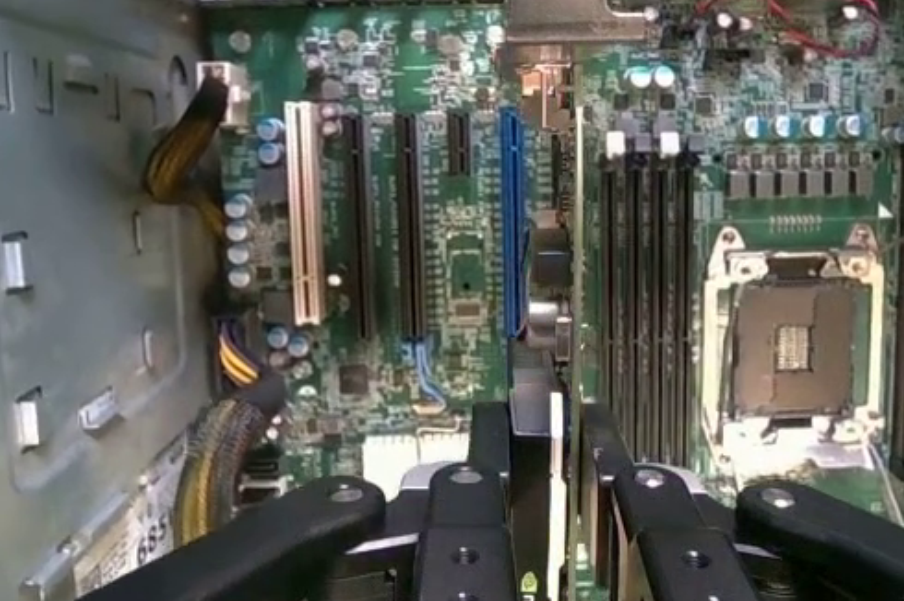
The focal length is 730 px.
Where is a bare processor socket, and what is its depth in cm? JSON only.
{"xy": [792, 349], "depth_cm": 30.0}
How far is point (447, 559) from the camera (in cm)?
8.5
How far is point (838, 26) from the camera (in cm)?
28.7
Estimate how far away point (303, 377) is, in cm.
29.4
